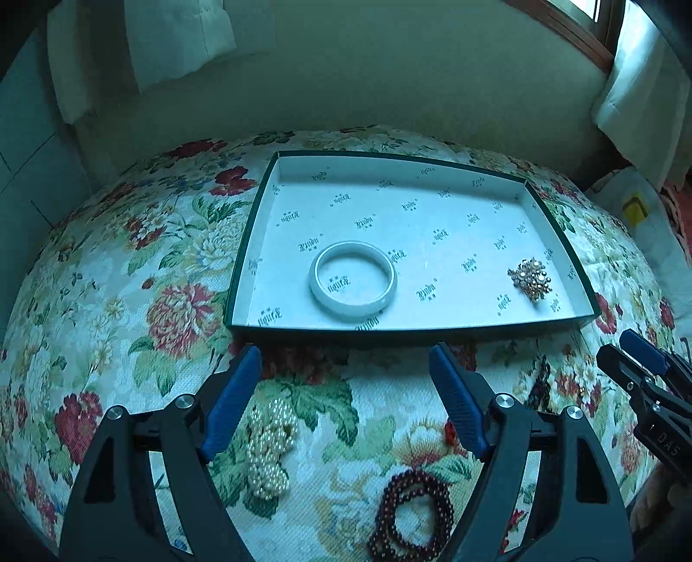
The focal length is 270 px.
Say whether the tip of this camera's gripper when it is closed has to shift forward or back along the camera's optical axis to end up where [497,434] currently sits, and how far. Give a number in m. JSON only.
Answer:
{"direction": "back", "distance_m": 0.071}

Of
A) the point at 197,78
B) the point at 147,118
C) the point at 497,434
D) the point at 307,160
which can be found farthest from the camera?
the point at 147,118

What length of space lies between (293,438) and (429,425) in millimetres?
88

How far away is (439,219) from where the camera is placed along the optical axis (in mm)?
264

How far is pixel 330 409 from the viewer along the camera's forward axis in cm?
15.6

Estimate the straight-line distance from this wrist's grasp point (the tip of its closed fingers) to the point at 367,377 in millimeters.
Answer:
53

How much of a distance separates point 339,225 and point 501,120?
19.62 inches

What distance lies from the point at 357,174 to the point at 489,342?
0.224 meters

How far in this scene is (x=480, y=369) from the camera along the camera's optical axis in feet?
0.576

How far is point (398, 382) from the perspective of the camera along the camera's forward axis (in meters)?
0.169

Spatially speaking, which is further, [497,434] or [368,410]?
[368,410]

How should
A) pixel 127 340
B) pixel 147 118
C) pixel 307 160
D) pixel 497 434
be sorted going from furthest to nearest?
pixel 147 118 → pixel 307 160 → pixel 127 340 → pixel 497 434

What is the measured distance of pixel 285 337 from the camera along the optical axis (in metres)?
0.160

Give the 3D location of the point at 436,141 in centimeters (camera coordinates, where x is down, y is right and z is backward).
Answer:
(-24.1, 15.9, -40.1)

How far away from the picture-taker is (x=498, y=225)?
270 mm

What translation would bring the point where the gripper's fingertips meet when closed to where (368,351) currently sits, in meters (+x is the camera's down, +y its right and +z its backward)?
(0.016, 0.016, -0.050)

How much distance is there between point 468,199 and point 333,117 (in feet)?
0.984

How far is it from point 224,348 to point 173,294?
0.073 metres

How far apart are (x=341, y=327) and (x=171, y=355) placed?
0.436 feet

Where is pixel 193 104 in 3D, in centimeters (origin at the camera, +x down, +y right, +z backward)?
(-33.0, -28.6, -36.1)

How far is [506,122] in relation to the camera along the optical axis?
1.447ft

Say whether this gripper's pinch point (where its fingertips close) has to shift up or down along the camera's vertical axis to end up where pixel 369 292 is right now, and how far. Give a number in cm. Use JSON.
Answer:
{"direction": "up", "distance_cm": 2.4}

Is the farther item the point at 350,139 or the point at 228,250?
the point at 350,139

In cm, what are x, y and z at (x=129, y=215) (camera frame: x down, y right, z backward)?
(-8.3, -28.1, -25.3)

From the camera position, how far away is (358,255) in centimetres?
22.8

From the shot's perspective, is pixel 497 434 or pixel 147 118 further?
pixel 147 118

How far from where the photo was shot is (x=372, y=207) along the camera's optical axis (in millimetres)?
267
